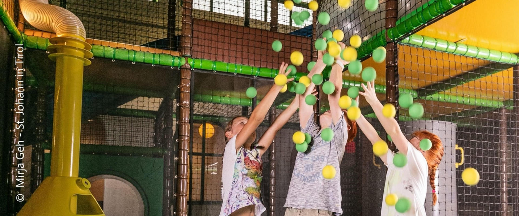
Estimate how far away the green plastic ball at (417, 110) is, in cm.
195.8
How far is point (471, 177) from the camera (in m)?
1.905
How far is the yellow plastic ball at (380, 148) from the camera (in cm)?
209.4
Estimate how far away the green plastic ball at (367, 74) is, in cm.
215.8
